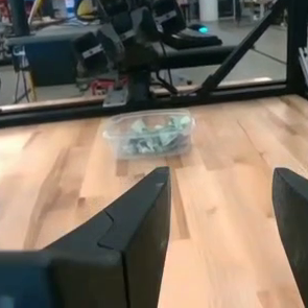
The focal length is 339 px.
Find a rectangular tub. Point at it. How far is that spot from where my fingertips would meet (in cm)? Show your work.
Where the fingertips would meet: at (223, 182), depth ≈ 11.0 cm
Rectangular tub: at (149, 134), depth ≈ 45.6 cm
Ahead = object depth - fingertip depth = 45.6 - 11.0 = 34.6 cm
Right of the fingertips ≈ -6.7 cm
Down from the fingertips ≈ -0.5 cm
Total distance = √(ahead² + right² + down²) = √(34.6² + (-6.7)² + (-0.5)²) = 35.2 cm
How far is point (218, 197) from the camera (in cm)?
33.8
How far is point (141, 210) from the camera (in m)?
0.075
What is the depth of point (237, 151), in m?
0.419
